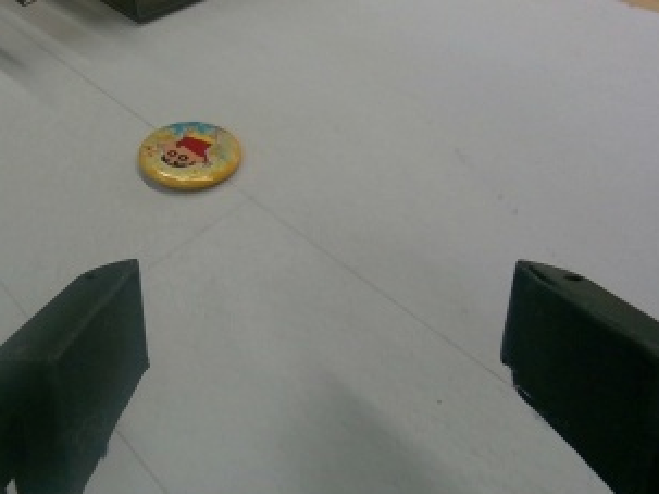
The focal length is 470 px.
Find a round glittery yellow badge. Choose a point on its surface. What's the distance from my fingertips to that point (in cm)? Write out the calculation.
Where the fingertips would meet: pixel (319, 288), depth ≈ 11.2 cm
Round glittery yellow badge: pixel (192, 151), depth ≈ 20.2 cm
Ahead = object depth - fingertip depth = 20.2 - 11.2 = 9.0 cm
Right of the fingertips ≈ -4.7 cm
Down from the fingertips ≈ -5.3 cm
Distance = √(ahead² + right² + down²) = √(9.0² + (-4.7)² + (-5.3)²) = 11.5 cm
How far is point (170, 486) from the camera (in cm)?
12.9
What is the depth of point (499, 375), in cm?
15.0
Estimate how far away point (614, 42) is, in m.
0.276
